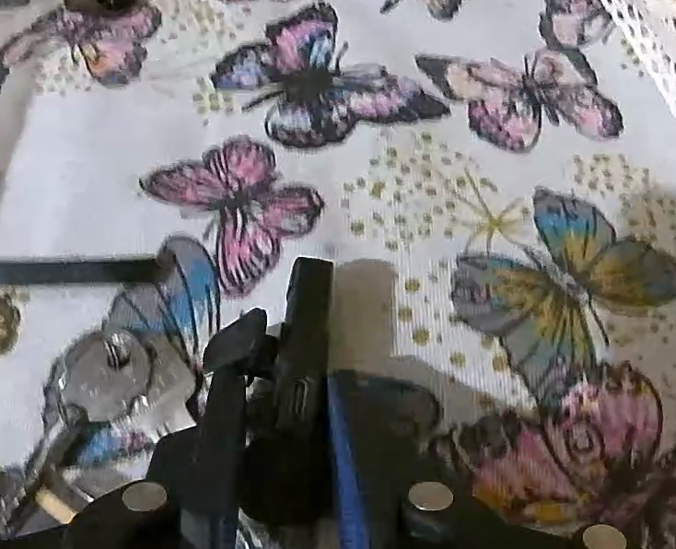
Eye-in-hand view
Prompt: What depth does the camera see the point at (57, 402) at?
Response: 0.129 meters

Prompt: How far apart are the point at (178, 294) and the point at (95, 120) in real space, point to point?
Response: 0.081 meters

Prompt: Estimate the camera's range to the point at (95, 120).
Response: 0.182 meters

